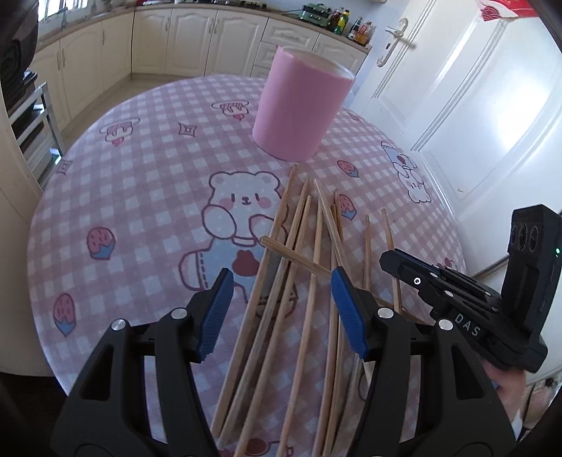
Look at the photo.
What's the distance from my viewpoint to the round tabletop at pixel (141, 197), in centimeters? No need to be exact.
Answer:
15 centimeters.
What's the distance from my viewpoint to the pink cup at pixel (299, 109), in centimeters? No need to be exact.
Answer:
18 centimeters.
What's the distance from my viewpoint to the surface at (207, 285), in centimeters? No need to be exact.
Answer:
14 centimeters.
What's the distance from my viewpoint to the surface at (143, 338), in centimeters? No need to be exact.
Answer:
6 centimeters.
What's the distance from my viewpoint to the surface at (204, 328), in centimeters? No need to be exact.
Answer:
7 centimeters.
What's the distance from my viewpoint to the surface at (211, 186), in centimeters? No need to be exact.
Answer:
18 centimeters.
